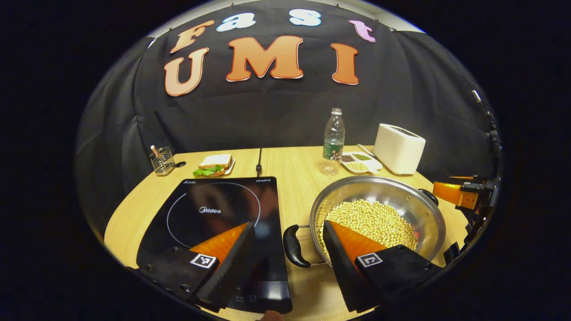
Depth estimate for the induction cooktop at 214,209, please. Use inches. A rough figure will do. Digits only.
9
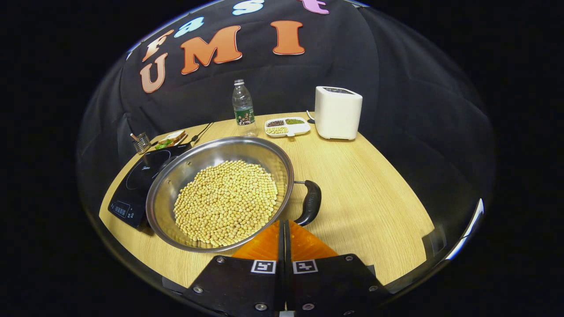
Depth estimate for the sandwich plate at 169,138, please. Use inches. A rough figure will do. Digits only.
17
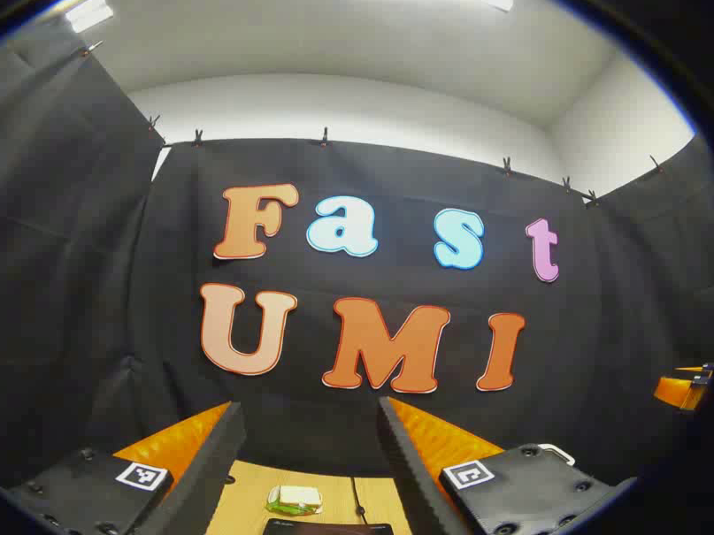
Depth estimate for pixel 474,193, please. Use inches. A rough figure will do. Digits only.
38
